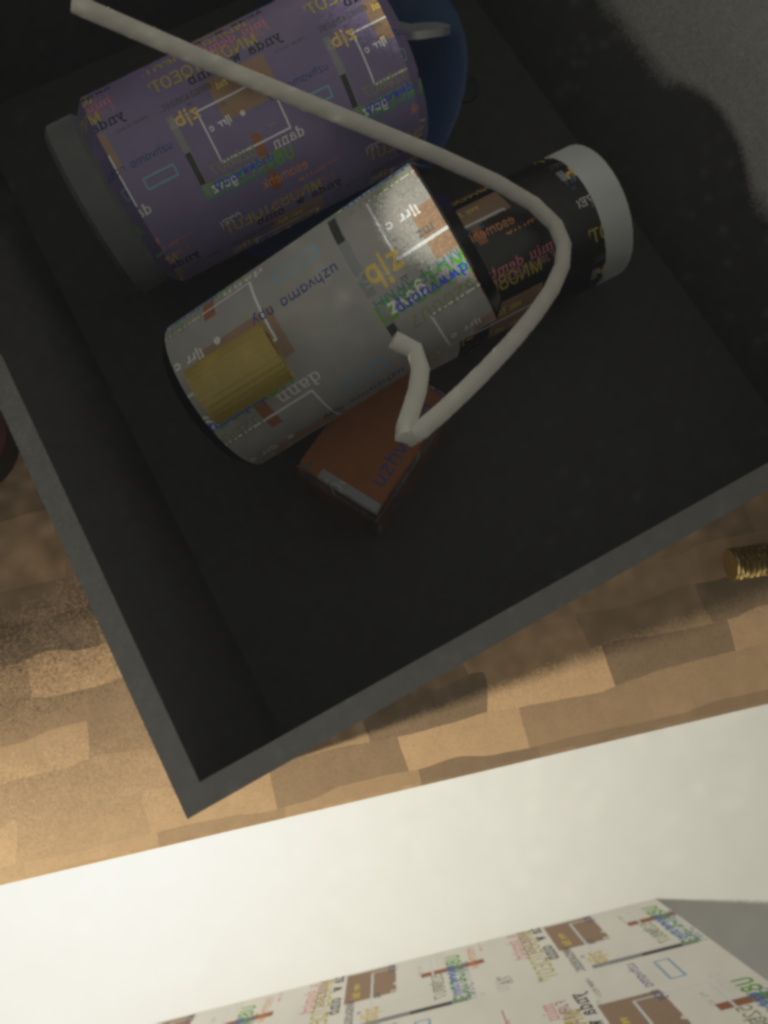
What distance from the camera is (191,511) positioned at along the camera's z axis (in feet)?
1.223

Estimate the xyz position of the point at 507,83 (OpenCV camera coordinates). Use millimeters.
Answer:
(70, -244, 433)

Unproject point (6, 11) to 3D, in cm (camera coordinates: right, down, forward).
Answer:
(-19.3, -25.5, 38.8)

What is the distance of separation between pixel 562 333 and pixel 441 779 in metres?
0.230

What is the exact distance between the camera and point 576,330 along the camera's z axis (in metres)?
0.396

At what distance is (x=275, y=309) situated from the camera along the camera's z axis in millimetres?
275

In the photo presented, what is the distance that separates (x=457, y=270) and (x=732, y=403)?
0.641 ft

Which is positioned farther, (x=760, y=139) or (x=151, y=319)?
(x=151, y=319)

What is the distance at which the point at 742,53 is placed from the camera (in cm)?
29.5

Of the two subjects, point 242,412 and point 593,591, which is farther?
point 593,591

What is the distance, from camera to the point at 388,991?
864mm

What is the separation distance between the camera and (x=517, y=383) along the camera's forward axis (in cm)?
38.8

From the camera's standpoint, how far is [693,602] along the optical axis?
364 millimetres

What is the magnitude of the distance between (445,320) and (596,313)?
15.3 centimetres

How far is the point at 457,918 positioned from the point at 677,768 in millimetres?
346

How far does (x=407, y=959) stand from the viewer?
3.128 feet

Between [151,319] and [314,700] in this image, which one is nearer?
[314,700]
